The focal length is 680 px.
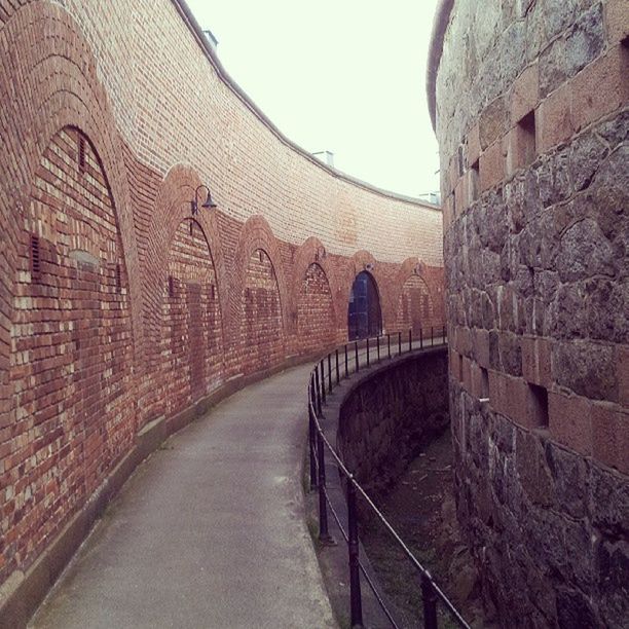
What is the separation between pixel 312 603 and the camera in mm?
4188

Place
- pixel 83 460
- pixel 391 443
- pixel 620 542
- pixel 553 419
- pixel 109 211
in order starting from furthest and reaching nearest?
pixel 391 443
pixel 109 211
pixel 83 460
pixel 553 419
pixel 620 542

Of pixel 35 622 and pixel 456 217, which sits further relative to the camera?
pixel 456 217

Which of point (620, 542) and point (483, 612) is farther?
point (483, 612)

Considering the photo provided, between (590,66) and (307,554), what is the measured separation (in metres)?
3.68

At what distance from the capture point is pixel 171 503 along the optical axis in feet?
20.2

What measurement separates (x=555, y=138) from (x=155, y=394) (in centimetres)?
574

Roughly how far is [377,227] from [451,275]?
16132 millimetres

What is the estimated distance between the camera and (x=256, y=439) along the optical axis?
8.55 m

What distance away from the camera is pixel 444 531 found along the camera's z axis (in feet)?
27.5

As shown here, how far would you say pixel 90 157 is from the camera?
6043 millimetres

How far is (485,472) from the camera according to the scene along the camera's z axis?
6180mm

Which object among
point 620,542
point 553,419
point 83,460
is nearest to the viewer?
point 620,542

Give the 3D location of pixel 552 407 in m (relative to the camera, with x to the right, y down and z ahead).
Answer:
(1.55, 0.61, 4.43)

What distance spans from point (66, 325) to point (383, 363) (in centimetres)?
1070

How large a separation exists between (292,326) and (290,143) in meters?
4.59

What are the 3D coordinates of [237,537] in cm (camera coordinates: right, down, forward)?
(-60, 173, 529)

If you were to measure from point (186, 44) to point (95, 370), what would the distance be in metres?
6.20

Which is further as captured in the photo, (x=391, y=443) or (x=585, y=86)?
(x=391, y=443)

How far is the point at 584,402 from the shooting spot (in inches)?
158

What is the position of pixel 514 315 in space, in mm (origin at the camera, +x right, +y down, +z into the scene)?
(1502, 4, 5105)

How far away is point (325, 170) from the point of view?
20062 mm

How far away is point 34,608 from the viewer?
13.5 feet
